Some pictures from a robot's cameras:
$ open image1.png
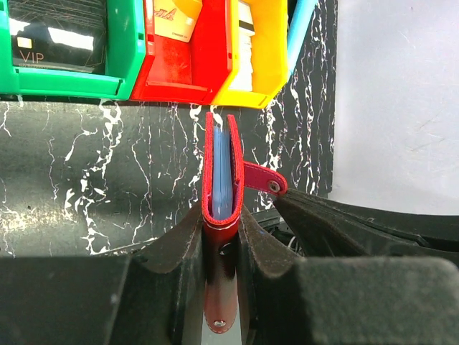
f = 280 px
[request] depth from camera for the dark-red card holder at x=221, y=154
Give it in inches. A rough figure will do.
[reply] 5
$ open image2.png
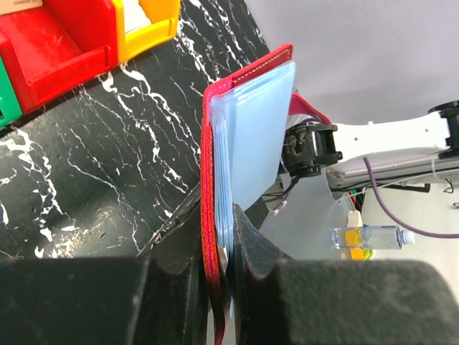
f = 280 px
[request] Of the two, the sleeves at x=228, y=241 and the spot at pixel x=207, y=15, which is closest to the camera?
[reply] sleeves at x=228, y=241
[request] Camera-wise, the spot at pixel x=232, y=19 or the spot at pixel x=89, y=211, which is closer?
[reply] spot at pixel x=89, y=211
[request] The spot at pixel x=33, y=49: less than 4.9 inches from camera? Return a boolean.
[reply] false
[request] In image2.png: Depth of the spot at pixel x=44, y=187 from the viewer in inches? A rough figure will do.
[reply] 11
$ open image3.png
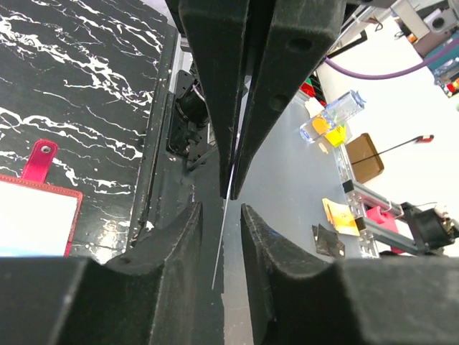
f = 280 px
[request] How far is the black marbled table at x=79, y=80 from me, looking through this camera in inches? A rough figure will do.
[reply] 16
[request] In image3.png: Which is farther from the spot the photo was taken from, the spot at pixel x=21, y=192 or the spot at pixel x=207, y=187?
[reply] spot at pixel x=207, y=187
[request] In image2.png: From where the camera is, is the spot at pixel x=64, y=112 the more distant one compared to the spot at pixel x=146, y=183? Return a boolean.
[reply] false
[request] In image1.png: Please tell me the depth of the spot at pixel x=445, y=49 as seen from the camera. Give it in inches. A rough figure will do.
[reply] 22
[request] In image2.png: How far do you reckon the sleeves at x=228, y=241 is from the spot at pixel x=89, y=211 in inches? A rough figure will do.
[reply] 10
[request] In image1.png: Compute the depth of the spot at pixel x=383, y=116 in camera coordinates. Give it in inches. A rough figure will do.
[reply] 25
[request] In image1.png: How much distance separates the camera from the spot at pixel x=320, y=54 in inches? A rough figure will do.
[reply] 25
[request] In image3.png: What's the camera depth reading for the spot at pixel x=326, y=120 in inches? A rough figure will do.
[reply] 27
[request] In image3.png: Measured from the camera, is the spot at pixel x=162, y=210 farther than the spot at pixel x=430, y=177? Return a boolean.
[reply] false
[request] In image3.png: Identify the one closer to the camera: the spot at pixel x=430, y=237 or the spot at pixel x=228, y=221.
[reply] spot at pixel x=228, y=221
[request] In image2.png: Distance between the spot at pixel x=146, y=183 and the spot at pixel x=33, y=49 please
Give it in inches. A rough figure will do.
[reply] 7
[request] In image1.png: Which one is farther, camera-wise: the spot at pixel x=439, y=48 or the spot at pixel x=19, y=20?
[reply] spot at pixel x=439, y=48
